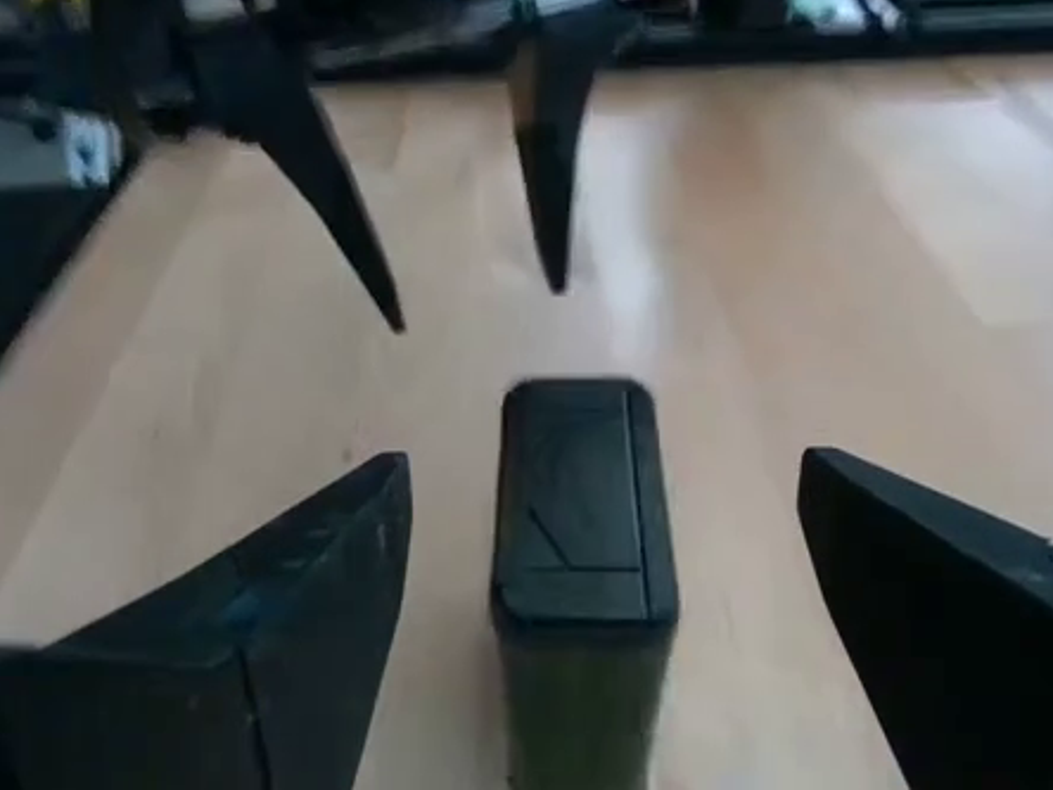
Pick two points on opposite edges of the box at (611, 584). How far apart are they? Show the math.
Physical size ~ 2.8 cm
Edges: (492, 584), (677, 584)
Size in pixels = 677 - 492 = 185 px
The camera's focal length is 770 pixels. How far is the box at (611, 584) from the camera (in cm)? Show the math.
Depth = focal length * physical size / size in pixels = 770 * 2.8 / 185 = 11.7 cm
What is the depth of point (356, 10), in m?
0.191
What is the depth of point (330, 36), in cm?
19.5
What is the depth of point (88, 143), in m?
0.395
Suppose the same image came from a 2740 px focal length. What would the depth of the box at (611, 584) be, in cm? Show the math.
Depth = focal length * physical size / size in pixels = 2740 * 2.8 / 185 = 41.5 cm
